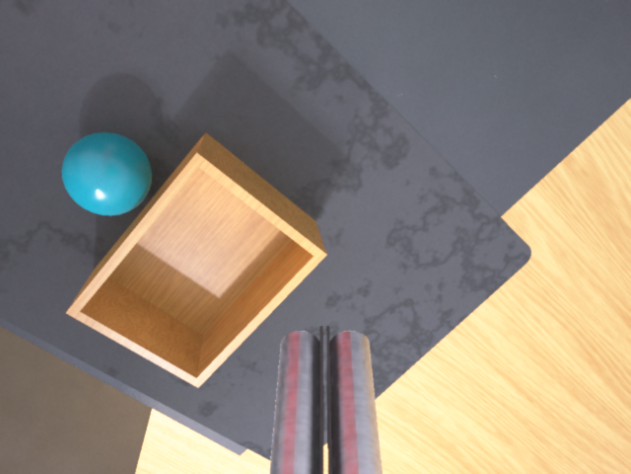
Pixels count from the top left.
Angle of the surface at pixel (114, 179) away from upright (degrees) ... 65 degrees
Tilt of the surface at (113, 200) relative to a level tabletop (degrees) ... 30 degrees
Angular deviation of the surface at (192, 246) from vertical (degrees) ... 90 degrees
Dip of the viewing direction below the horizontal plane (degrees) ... 65 degrees
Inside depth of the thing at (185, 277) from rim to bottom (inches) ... 2.6in
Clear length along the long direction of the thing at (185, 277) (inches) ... 6.3in
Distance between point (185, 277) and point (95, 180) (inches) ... 5.5in
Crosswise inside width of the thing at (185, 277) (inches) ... 4.6in
